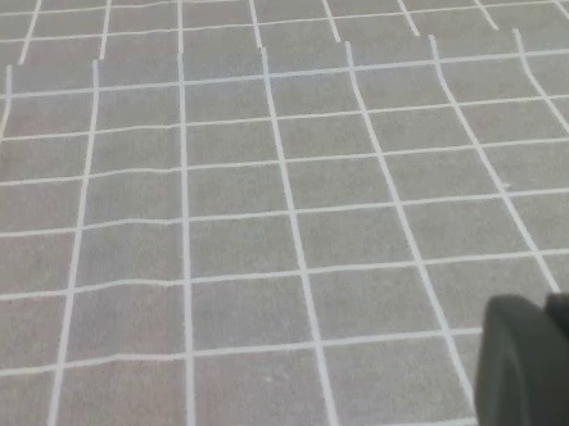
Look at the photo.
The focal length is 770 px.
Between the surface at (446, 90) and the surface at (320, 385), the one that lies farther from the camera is the surface at (446, 90).
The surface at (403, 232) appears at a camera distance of 34.4 centimetres.
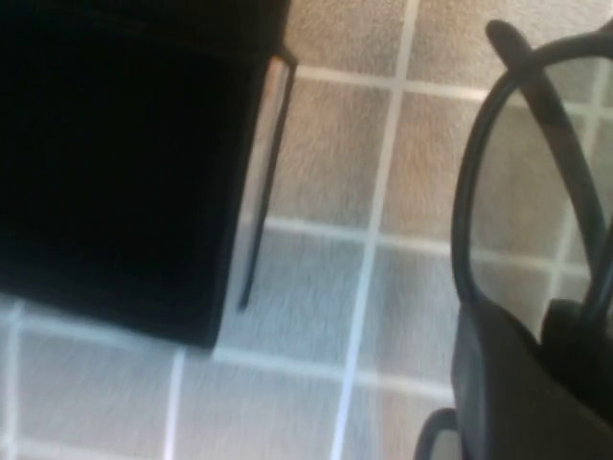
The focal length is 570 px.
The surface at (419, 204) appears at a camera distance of 15.0 centimetres.
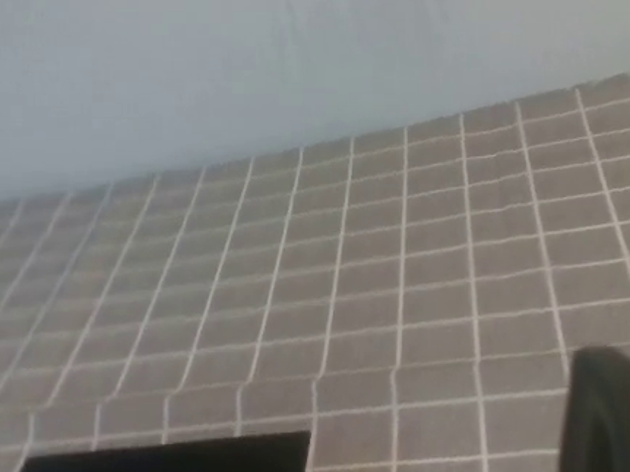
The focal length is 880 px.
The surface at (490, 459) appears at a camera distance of 46.2 centimetres.
